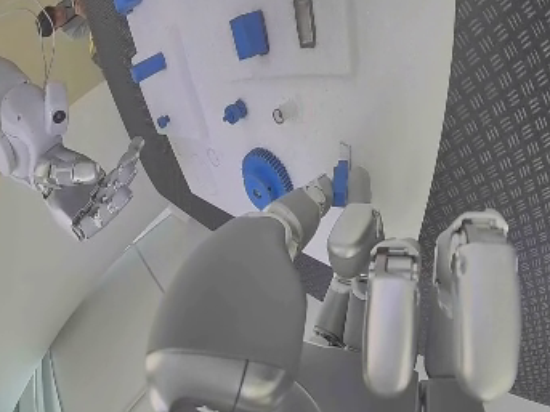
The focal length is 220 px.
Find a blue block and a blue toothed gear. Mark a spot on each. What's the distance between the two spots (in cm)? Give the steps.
Blue block: pixel (250, 34), depth ≈ 11.1 cm
Blue toothed gear: pixel (266, 178), depth ≈ 19.5 cm
Offset across the image ≈ 6.0 cm
Depth offset = 19.5 - 11.1 = 8.4 cm
Total distance = √(offset across the image² + depth offset²) = √(6.0² + 8.4²) = 10.3 cm
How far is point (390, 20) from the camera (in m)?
0.09
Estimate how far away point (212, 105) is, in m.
0.20
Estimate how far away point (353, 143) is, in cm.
14.0
